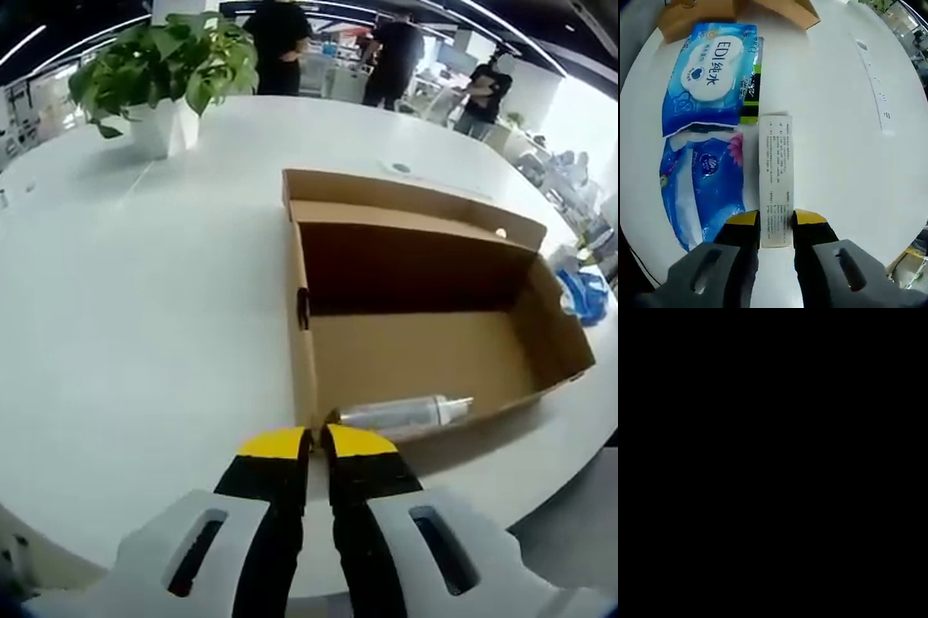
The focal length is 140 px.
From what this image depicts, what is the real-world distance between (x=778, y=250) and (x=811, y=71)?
278 mm

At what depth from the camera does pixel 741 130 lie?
0.530 feet

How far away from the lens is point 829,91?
18.4cm

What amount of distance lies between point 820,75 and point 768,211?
209 millimetres

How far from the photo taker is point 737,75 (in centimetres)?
13.2

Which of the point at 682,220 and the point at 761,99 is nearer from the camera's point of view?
the point at 682,220

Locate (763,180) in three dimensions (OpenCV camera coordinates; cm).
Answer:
(-0.8, 2.1, 10.7)

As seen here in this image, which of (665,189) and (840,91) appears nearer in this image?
(665,189)

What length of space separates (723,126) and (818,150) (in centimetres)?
12.3

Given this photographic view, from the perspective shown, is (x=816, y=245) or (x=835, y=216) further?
(x=835, y=216)

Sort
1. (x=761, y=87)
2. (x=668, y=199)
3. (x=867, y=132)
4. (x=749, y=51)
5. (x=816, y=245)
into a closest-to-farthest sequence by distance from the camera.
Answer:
(x=816, y=245), (x=668, y=199), (x=749, y=51), (x=761, y=87), (x=867, y=132)

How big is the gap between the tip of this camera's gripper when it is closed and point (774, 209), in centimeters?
2.9

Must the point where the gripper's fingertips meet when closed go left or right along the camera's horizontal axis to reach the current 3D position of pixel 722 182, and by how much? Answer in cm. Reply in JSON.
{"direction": "left", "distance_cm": 5.5}

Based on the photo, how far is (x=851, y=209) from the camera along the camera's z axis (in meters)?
0.18

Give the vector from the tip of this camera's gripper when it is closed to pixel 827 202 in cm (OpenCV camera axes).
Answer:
(6.3, 1.7, 4.6)

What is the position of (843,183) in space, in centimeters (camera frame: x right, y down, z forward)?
(10.4, 4.4, 18.0)

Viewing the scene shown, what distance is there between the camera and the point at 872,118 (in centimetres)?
19.8

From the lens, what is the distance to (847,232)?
178 mm

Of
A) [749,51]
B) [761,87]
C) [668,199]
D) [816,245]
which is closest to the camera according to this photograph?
[816,245]

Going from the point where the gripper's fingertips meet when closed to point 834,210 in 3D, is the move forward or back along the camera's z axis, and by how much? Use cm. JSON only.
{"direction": "forward", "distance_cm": 4.7}

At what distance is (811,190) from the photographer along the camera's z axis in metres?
0.17

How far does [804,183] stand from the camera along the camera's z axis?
17.1cm

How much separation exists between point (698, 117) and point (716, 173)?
65 millimetres

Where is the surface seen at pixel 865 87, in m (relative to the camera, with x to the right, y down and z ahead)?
(0.183, -0.134, 0.201)

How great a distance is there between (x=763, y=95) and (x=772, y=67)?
0.170 feet

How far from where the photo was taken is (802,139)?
0.17m

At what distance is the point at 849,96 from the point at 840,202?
0.18m
